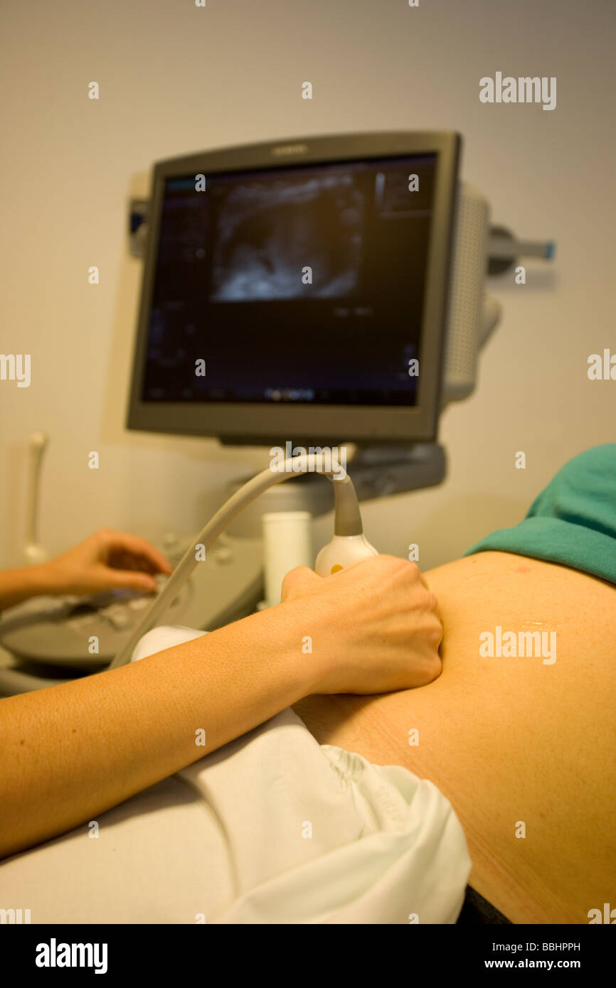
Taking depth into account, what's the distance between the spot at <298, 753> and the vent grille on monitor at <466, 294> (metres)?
0.574 m
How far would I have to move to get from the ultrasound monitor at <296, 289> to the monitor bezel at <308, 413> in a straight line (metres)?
0.145 m
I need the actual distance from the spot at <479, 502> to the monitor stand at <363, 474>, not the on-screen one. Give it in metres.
0.324 m
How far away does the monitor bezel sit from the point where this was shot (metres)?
0.921 m
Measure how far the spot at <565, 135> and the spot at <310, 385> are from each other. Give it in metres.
0.541 m
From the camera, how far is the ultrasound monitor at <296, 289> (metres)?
0.945 m
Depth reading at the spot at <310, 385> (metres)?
0.930 m
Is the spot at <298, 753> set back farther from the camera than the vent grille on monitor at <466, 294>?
no
